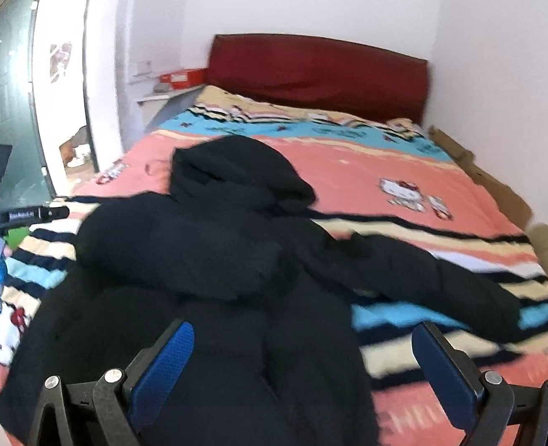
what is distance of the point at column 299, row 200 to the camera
about 584 mm
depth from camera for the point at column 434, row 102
about 1304 mm
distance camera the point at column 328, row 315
about 329 mm
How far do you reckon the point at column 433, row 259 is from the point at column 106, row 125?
about 1649 mm
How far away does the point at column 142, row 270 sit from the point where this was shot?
about 371 mm
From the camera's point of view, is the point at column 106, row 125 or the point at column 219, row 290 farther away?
the point at column 106, row 125
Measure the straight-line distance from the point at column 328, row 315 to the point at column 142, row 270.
about 293 mm
